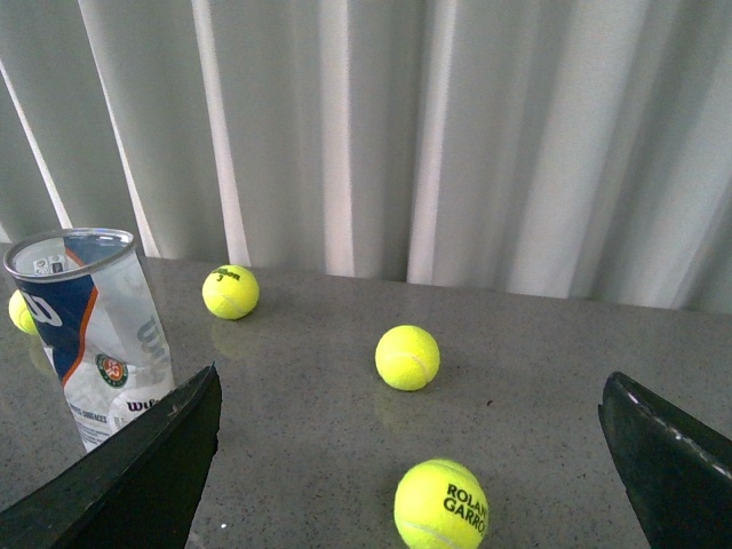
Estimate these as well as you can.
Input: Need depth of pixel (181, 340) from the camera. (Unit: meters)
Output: about 0.550 meters
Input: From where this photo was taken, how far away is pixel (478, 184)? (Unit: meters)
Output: about 0.600 meters
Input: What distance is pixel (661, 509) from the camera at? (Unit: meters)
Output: about 0.082 meters
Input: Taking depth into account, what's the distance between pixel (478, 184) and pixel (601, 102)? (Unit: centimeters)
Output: about 16.6 centimeters
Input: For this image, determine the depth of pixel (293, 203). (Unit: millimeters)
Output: about 679 millimeters
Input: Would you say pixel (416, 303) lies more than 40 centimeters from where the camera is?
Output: yes
